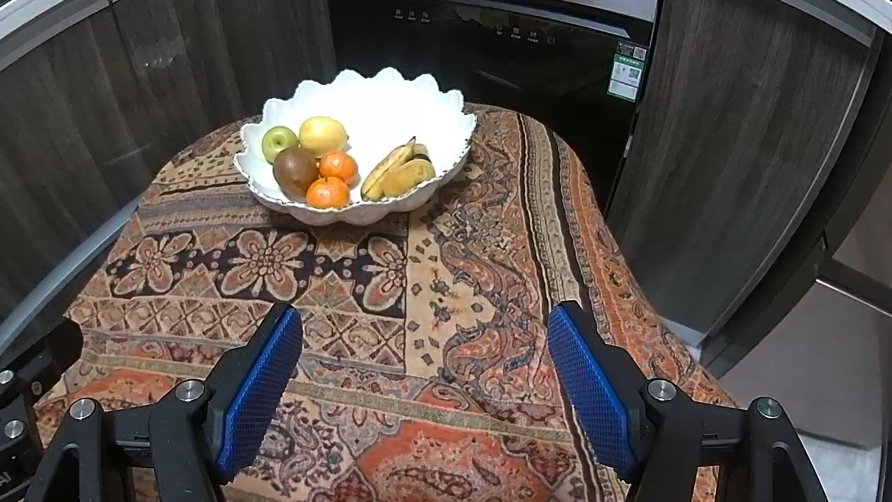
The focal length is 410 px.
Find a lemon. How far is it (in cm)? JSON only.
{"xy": [324, 137], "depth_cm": 48.7}
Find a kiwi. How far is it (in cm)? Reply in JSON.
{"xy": [294, 167], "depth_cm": 42.8}
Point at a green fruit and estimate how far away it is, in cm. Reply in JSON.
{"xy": [279, 137], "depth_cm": 47.5}
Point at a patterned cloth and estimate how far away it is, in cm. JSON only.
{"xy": [423, 463], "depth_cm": 24.6}
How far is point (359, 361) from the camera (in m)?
0.316
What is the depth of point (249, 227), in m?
0.439
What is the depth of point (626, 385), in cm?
7.4
